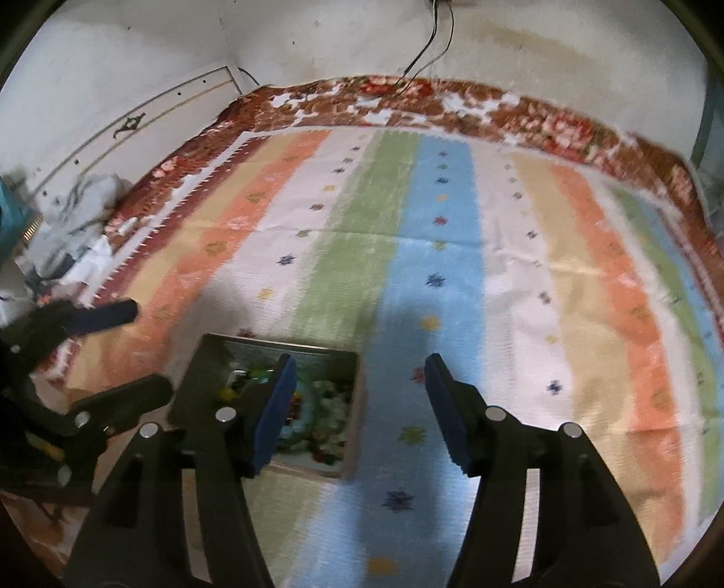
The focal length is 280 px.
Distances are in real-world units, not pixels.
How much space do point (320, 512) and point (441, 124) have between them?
83.4 cm

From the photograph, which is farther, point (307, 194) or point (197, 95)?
point (197, 95)

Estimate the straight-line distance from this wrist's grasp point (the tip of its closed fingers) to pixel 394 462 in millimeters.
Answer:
123

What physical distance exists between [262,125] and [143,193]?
42.8cm

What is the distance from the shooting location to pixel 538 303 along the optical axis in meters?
0.28

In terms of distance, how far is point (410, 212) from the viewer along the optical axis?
1.314 ft

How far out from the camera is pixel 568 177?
1.551 feet

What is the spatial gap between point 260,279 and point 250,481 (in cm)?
23.7

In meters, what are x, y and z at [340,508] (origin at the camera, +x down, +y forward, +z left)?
(0.170, 0.170, 0.017)

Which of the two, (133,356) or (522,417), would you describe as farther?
(133,356)

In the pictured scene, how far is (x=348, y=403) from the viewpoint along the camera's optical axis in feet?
0.75

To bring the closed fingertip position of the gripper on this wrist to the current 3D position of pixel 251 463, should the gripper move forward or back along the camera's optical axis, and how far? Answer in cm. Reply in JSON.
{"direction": "back", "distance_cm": 6.8}

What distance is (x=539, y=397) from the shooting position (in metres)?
0.21

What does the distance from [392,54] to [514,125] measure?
53.3 centimetres

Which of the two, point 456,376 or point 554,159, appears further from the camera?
point 554,159

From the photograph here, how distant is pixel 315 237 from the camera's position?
379 millimetres

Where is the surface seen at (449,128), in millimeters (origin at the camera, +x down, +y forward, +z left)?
(-441, 625, -234)

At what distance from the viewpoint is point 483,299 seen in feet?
0.96

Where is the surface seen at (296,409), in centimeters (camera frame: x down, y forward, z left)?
(10.1, 22.0, 5.7)

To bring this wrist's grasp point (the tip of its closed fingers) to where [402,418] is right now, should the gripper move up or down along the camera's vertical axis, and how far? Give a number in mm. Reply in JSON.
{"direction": "down", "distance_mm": 72}

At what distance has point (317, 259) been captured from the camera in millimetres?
351

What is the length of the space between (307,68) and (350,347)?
3.901 feet

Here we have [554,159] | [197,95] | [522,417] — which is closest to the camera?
[522,417]

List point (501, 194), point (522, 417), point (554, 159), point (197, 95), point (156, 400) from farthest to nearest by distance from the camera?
1. point (197, 95)
2. point (554, 159)
3. point (501, 194)
4. point (522, 417)
5. point (156, 400)

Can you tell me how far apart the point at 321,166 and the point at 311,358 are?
0.43 m

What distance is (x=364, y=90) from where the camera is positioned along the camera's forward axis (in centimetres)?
80.8

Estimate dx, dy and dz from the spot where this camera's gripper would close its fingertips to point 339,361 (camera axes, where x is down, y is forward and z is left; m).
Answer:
(0.016, 0.079, 0.018)
